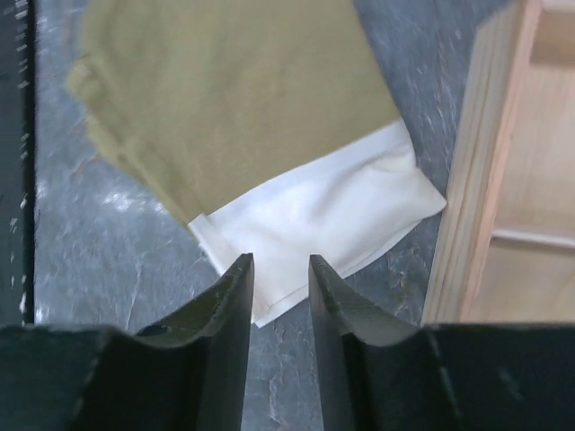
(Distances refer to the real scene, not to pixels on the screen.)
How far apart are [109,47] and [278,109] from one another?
99 mm

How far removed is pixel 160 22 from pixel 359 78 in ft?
0.391

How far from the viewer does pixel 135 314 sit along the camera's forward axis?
9.65 inches

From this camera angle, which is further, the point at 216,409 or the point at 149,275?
the point at 149,275

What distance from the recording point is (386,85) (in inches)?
7.86

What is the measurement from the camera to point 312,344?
0.244m

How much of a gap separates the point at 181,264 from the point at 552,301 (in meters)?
0.247

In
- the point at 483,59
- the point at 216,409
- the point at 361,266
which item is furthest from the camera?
the point at 361,266

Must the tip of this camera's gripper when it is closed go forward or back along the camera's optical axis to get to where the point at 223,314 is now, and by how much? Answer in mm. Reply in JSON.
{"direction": "back", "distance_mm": 63}

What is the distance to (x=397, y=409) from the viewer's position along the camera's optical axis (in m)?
0.043

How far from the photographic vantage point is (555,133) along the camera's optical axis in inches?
8.24

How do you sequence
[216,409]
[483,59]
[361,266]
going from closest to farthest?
[216,409], [483,59], [361,266]

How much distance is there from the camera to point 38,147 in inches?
8.93

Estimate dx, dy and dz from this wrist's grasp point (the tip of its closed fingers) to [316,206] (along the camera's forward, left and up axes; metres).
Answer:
(0.068, -0.021, 0.027)

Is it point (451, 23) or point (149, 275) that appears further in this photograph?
point (149, 275)

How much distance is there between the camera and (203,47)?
19.9 cm

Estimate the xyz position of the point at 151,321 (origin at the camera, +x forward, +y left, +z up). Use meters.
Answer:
(0.246, 0.094, -0.074)

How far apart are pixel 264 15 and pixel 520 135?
6.57 inches

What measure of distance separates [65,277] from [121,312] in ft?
0.150

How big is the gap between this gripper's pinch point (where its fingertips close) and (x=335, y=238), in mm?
81

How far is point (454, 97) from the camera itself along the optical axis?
0.211 metres

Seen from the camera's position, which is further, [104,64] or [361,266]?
[361,266]

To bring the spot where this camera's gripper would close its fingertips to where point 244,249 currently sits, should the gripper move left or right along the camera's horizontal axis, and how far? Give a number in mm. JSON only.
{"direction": "left", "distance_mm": 24}

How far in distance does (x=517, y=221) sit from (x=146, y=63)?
24.4 centimetres

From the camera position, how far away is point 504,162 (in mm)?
170

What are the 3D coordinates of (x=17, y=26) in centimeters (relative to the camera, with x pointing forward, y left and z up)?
(21.3, 16.4, 11.6)

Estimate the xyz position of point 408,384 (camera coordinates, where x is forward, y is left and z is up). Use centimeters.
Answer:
(3.9, -1.4, -1.9)
